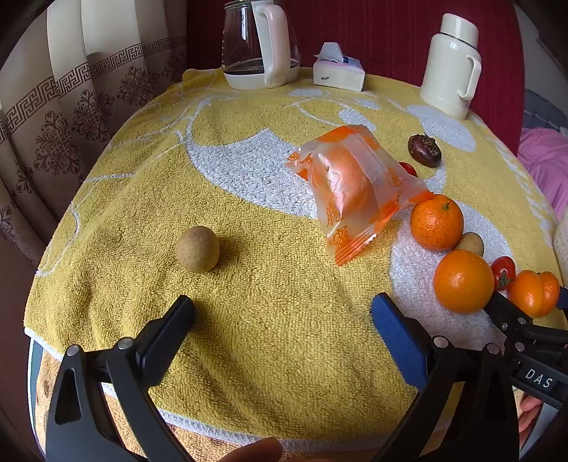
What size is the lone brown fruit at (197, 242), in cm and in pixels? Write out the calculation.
Real size ≈ 2.7 cm
Endpoints: (197, 225), (197, 273)
Apparent size = 273 − 225 = 48 px
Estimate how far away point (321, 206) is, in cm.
13.4
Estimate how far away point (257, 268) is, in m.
0.126
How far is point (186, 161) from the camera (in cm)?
19.4
